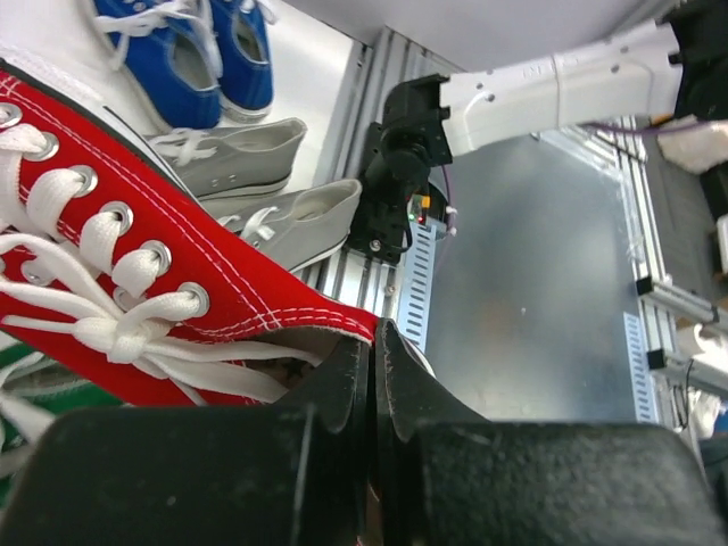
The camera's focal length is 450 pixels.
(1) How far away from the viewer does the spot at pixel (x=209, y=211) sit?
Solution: 443 mm
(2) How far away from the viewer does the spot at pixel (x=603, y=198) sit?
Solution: 784 mm
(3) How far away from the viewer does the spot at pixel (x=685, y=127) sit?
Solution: 373 mm
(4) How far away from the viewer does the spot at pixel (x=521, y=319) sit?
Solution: 578 mm
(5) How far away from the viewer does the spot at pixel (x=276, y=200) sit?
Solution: 404 mm
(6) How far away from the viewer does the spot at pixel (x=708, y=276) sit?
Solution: 2540 mm
